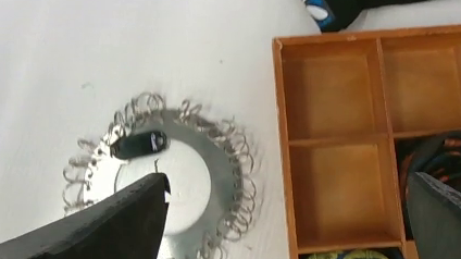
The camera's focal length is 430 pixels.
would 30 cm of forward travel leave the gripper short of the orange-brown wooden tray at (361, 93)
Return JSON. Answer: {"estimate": false}
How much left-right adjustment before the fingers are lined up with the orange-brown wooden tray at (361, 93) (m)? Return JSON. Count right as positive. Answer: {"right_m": 0.066}
